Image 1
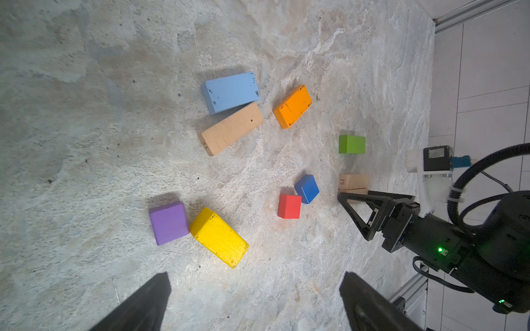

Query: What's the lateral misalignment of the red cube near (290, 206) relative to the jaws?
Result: right: 0.050 m
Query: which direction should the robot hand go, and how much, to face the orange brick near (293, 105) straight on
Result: right: 0.053 m, up: 0.056 m
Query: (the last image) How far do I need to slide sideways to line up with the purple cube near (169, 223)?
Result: left: 0.078 m
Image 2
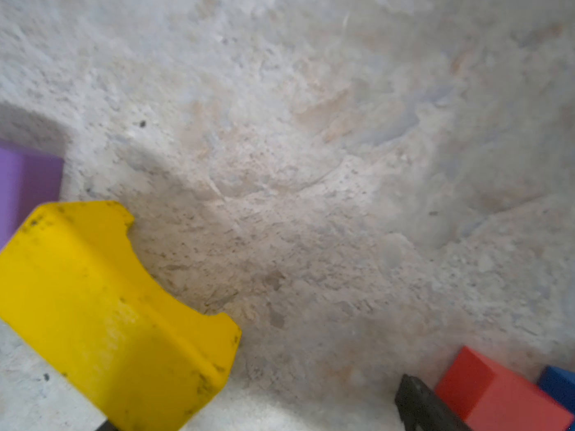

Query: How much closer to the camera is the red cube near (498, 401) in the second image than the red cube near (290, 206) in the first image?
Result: 0.171 m
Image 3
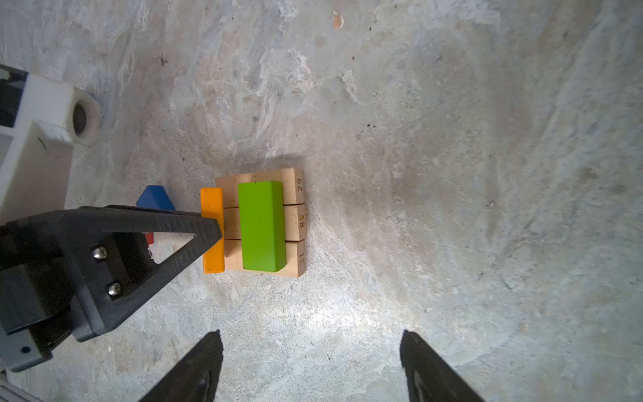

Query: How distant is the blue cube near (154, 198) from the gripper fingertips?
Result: 0.211 m
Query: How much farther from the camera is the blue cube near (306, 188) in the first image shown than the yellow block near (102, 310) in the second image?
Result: 0.204 m
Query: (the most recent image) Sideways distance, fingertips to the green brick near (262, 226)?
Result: left: 0.032 m
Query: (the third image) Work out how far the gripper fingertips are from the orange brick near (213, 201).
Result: 0.114 m
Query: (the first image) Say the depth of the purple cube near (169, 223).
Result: 0.170 m
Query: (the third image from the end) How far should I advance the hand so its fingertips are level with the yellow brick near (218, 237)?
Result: 0.078 m
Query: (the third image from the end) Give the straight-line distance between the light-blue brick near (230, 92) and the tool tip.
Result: 0.171 m
